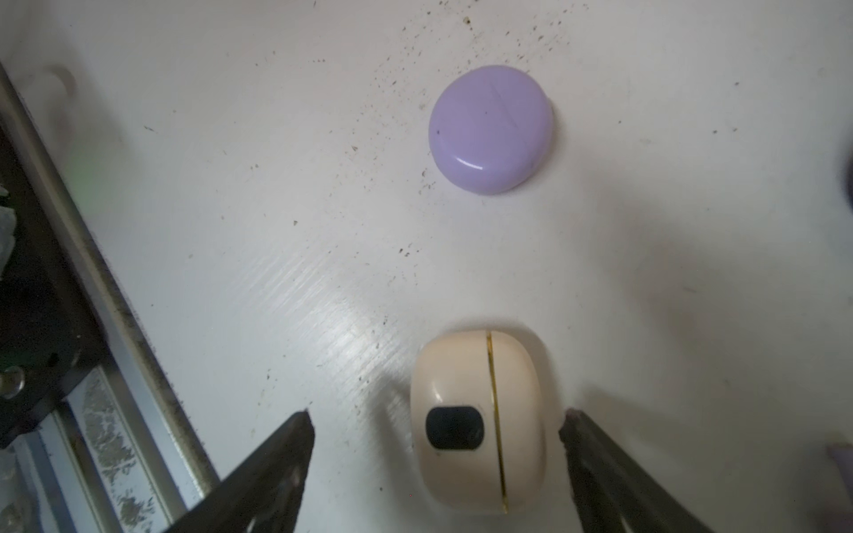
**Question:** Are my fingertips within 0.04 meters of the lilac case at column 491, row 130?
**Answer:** Nope

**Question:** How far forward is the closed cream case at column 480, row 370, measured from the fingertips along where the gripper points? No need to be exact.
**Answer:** About 0.01 meters

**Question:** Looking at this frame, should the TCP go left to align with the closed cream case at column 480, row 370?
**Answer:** Nope

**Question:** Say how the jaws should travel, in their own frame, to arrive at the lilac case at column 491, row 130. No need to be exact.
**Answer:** Right: 0.02 meters / up: 0.08 meters / forward: 0.06 meters

